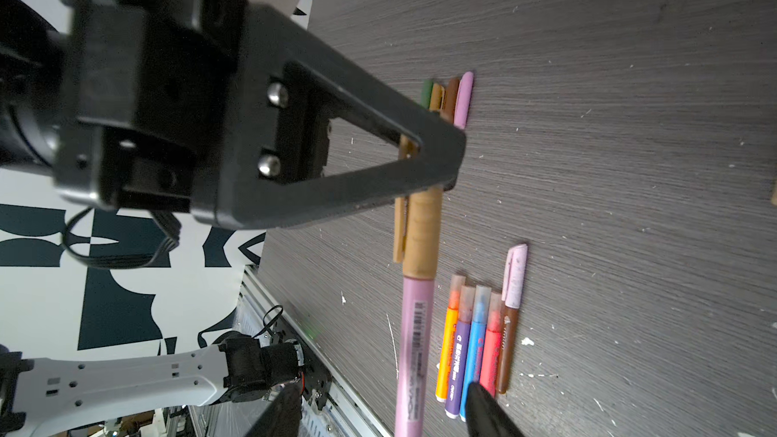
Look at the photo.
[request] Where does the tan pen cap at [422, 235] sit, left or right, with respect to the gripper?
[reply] Right.
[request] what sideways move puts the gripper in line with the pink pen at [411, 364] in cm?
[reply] Right by 1.1 cm.
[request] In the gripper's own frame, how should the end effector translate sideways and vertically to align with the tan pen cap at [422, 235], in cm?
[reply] Right by 1.4 cm, up by 4.1 cm.
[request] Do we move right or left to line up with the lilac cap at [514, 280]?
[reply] Right.
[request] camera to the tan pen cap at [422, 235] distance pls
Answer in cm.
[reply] Approximately 10.2 cm.
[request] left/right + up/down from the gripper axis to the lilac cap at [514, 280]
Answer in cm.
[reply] Right by 12.7 cm, down by 7.5 cm.
